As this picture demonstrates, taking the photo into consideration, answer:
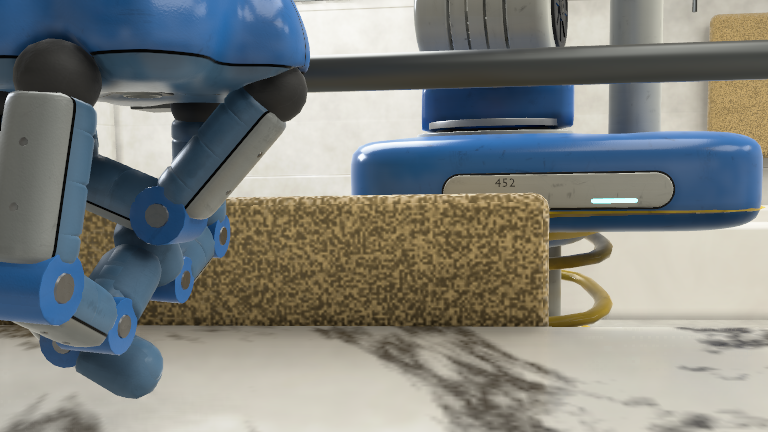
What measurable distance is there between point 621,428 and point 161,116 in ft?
12.279

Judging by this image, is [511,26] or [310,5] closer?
[511,26]

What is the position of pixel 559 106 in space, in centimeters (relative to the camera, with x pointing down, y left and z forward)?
(-9.2, -14.8, 54.2)

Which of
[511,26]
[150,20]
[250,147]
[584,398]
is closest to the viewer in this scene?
[150,20]

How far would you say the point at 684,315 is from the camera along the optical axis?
251.7cm

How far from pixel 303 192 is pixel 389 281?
331.2cm

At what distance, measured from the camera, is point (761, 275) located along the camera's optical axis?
2.477m

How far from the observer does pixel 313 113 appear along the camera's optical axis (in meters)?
3.573

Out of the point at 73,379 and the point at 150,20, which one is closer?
the point at 150,20

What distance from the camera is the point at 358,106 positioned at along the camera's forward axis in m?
3.547

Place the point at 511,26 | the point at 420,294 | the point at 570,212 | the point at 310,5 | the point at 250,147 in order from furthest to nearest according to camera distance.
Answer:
the point at 310,5 → the point at 511,26 → the point at 570,212 → the point at 420,294 → the point at 250,147

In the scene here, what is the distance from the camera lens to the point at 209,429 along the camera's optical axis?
218 millimetres

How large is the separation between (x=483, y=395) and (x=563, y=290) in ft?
7.913

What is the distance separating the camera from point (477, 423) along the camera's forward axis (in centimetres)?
21.9

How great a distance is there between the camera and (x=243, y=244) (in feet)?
1.143

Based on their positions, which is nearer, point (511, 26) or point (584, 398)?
point (584, 398)

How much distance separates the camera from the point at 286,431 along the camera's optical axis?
0.215 m

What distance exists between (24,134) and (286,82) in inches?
2.72

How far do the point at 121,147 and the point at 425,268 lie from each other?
3.701 metres

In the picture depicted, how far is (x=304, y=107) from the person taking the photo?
140.70 inches

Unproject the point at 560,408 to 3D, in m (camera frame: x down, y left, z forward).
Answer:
(0.069, -0.063, 0.230)

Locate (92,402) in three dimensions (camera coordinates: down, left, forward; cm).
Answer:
(7.1, 11.1, 24.5)

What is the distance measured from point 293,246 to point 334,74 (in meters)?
0.102
